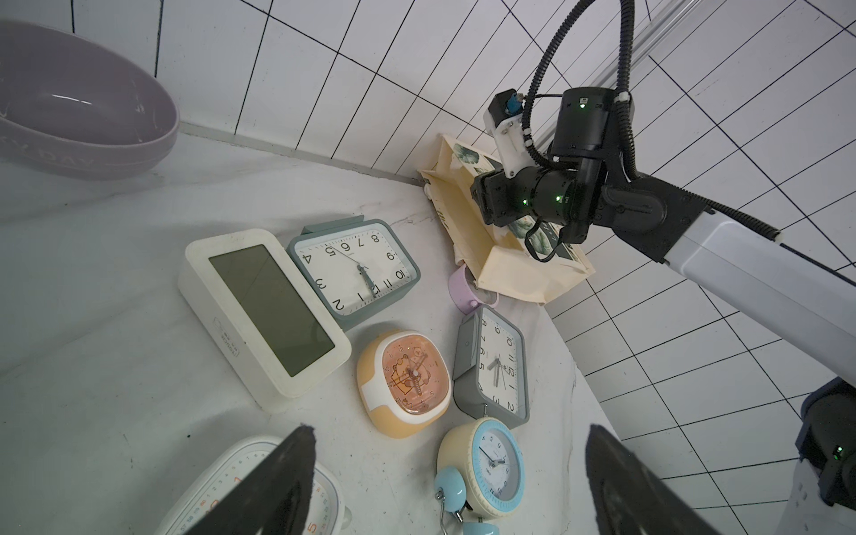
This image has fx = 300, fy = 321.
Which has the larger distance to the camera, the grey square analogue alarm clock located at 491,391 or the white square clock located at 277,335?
grey square analogue alarm clock

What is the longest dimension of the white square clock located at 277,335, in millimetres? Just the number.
138

